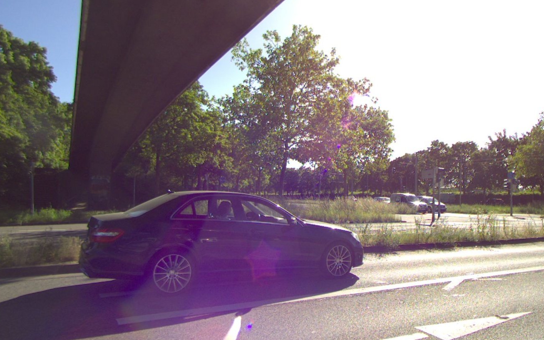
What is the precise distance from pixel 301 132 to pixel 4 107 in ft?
68.8

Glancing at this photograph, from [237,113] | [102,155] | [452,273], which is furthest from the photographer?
[102,155]

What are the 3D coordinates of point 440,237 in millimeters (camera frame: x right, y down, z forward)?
(4967, 1884, 11566)

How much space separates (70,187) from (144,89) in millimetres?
24888

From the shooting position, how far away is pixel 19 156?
26.6 metres

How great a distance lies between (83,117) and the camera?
83.4 feet

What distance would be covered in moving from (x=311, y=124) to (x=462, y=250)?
14.2 m

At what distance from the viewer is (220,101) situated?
2591 centimetres

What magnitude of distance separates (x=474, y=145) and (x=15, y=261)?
81.6 m

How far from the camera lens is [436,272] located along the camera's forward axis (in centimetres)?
708

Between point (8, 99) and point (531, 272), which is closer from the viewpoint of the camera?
point (531, 272)

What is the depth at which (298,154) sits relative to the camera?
91.3ft

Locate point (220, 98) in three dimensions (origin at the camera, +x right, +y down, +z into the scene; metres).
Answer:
(-3.07, -4.18, 25.77)

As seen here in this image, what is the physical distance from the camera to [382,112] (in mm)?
37385

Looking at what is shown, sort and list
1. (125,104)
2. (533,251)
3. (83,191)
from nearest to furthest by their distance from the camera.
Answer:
1. (533,251)
2. (125,104)
3. (83,191)

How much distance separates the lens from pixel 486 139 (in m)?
72.5

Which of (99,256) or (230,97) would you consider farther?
(230,97)

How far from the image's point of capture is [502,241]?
38.2ft

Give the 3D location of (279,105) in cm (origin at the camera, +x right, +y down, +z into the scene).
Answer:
(43, -320, 2135)

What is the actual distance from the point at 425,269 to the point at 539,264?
8.88 feet

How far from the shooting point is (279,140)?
22695mm

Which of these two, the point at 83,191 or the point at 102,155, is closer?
the point at 102,155

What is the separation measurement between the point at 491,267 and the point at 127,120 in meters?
19.8
